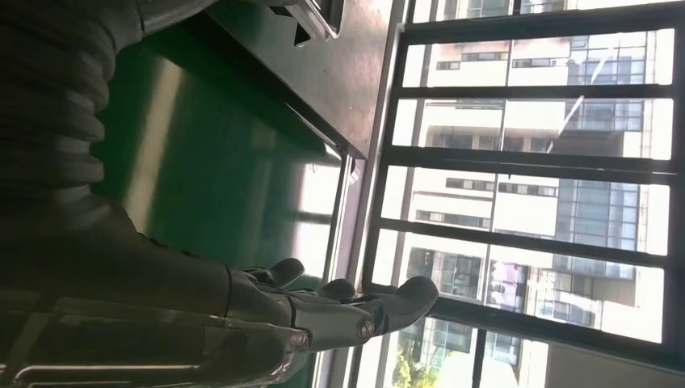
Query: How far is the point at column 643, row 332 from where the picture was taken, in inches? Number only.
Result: 85.4
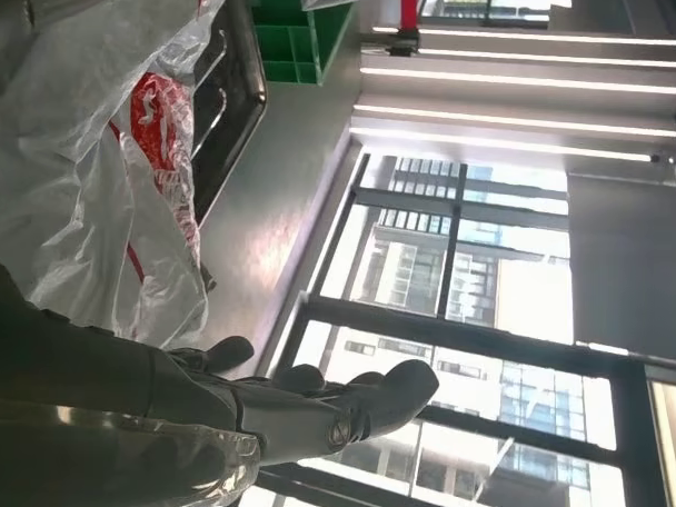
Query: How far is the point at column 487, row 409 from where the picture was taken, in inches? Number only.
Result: 118.4
